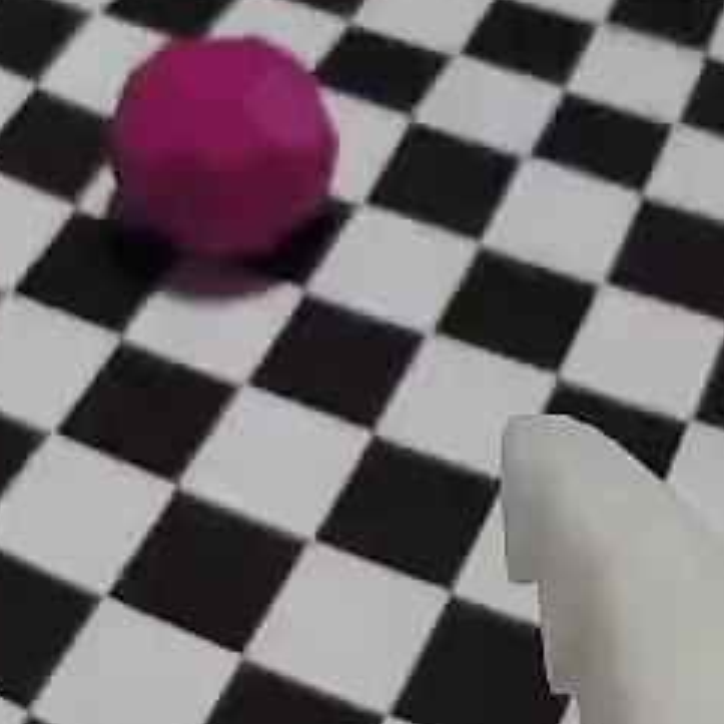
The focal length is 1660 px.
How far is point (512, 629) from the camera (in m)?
0.204
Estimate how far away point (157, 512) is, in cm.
21.6
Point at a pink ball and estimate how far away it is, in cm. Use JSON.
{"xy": [220, 136], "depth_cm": 22.8}
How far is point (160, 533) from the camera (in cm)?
21.4
